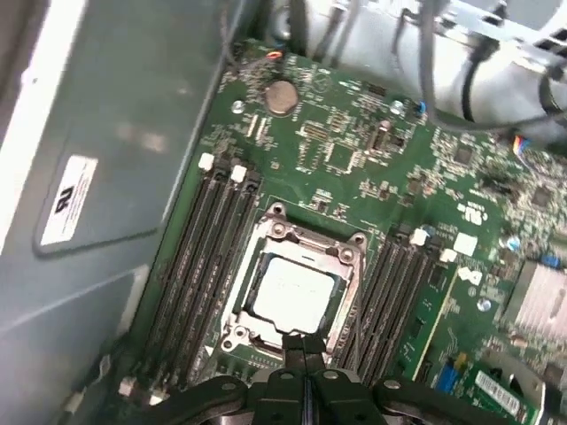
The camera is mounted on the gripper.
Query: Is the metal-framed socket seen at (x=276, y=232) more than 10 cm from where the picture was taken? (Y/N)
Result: Y.
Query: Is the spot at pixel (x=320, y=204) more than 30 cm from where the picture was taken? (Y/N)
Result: N.
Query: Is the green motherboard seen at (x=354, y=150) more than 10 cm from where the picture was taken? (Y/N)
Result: Y.
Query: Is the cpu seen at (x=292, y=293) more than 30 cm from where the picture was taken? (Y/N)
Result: N.
